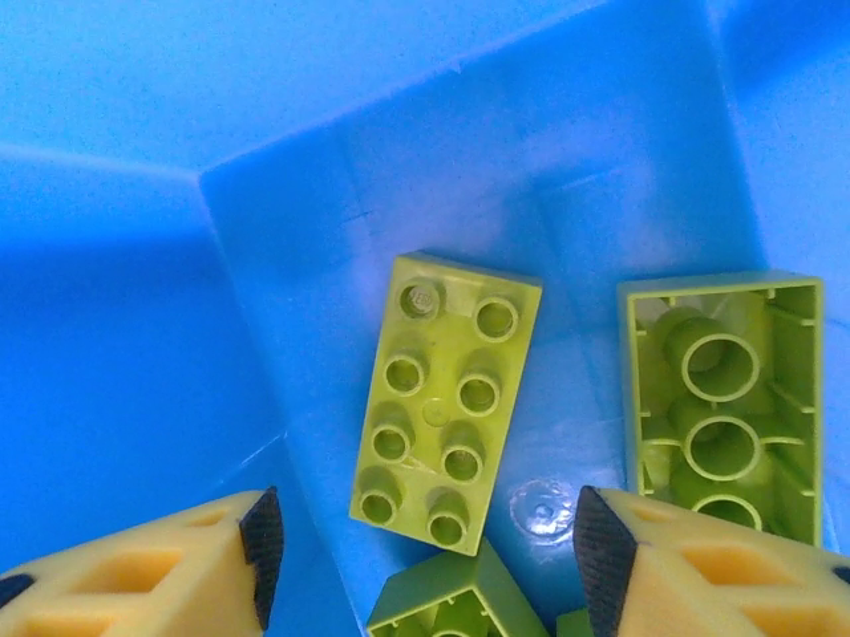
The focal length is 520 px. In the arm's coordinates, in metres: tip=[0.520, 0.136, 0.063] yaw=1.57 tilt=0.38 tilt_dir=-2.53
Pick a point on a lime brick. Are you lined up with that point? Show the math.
Lime brick: at (445, 400)
Spot straight below the gripper: (448, 468)
Error right in the picture ≈ 0.000 m
Error up in the picture ≈ 0.015 m
Picture right, in the arm's axes = (cos(yaw), sin(yaw)) = (cos(1.57), sin(1.57)) = (0.001, 1.000)
Picture up, in the arm's axes = (-sin(yaw), cos(yaw)) = (-1.000, 0.001)
Move = error right × picture right + error up × picture up = 0.000 × (0.001, 1.000) + 0.015 × (-1.000, 0.001) = (-0.015, 0.000) m
New position = tip + move = (0.520, 0.136) + (-0.015, 0.000) = (0.505, 0.136) m
Distance to move = √((-0.015)² + 0.000²) = 0.015 m
Lined up (within 0.02 m)? 0.015 < 0.02, so yes
